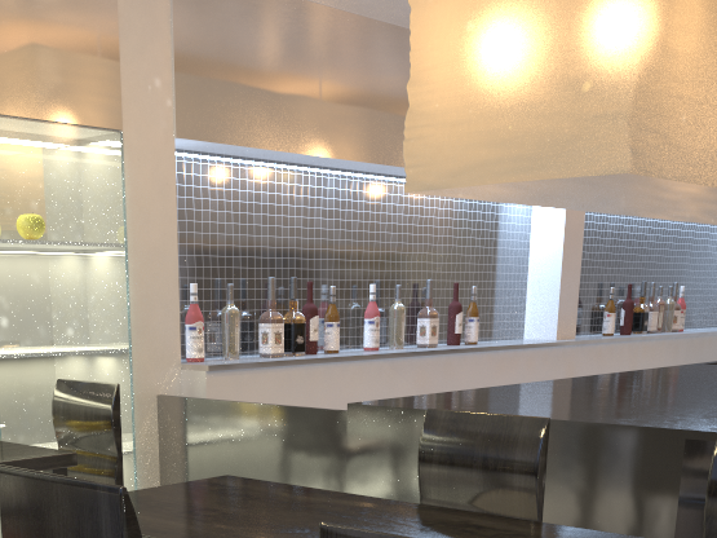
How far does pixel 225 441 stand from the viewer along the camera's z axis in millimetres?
2278

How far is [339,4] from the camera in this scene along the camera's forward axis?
287 centimetres

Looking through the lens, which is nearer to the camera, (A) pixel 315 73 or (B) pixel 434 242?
(A) pixel 315 73

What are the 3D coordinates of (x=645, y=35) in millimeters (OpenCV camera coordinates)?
(433, -328, 1893)

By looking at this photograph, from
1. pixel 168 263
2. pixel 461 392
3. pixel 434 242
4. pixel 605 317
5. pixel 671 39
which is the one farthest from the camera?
pixel 605 317

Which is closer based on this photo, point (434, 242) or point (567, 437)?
point (567, 437)

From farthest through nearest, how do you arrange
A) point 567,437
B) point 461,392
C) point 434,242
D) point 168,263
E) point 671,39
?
point 434,242 > point 168,263 > point 461,392 > point 671,39 > point 567,437

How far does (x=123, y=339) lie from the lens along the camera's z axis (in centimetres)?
234

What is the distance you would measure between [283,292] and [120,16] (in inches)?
32.4

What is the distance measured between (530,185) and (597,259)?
6.09 ft

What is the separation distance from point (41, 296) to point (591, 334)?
258 centimetres

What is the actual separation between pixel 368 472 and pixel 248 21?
44.6 inches

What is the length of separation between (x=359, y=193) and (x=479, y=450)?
179cm

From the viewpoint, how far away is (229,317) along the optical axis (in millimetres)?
2648

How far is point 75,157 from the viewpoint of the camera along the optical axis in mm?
2269

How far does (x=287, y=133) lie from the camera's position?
277 cm

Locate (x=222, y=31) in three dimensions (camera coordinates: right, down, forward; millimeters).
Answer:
(-304, -488, 2607)

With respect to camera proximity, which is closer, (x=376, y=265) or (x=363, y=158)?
(x=363, y=158)

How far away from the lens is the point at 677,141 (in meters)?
2.02

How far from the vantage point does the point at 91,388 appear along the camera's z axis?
6.69 ft

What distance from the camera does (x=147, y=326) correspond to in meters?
2.41

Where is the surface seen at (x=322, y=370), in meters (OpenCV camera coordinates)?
(-0.09, 0.25, 2.74)

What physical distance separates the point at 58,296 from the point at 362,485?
0.73m
